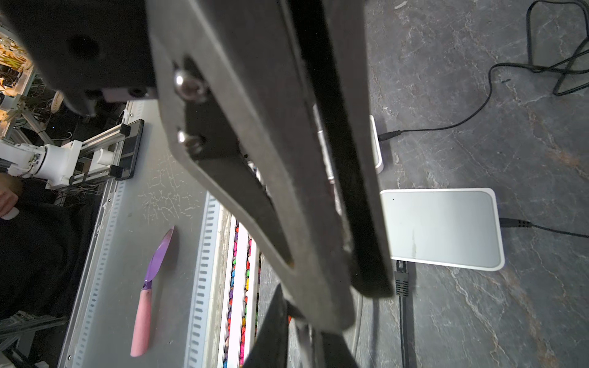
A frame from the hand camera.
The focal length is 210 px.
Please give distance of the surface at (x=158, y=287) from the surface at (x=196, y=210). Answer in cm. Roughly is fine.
16
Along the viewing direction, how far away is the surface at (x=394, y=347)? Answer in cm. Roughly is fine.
21
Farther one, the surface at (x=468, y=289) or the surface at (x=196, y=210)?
surface at (x=196, y=210)
